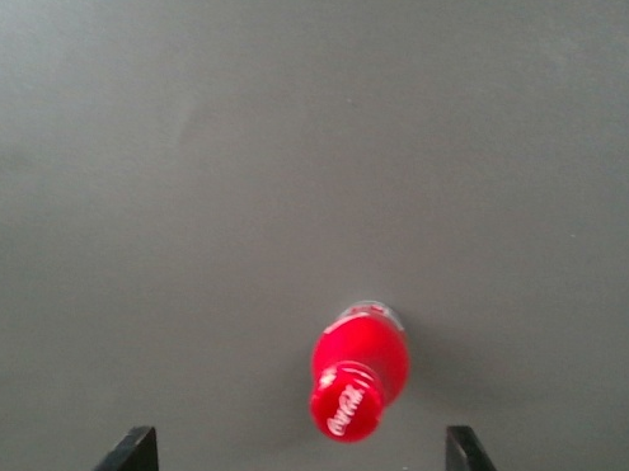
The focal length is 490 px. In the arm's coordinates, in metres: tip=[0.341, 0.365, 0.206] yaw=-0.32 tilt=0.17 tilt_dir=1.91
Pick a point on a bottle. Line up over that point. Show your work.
Bottle: pixel (357, 377)
Spot straight below the gripper: (309, 411)
Offset right in the picture ~ 0.018 m
Offset up in the picture ~ 0.012 m
Picture right, in the arm's axes = (cos(yaw), sin(yaw)) = (cos(-0.32), sin(-0.32)) = (0.949, -0.315)
Picture up, in the arm's axes = (-sin(yaw), cos(yaw)) = (0.315, 0.949)
Move = offset right * picture right + offset up * picture up = 0.018 * (0.949, -0.315) + 0.012 * (0.315, 0.949) = (0.021, 0.006) m
Goal = tip + move = (0.341, 0.365) + (0.021, 0.006) = (0.362, 0.371) m
Length of the move = sqrt(0.021**2 + 0.006**2) = 0.022 m
Lined up already (within 0.02 m)? 0.022 >= 0.02, so no
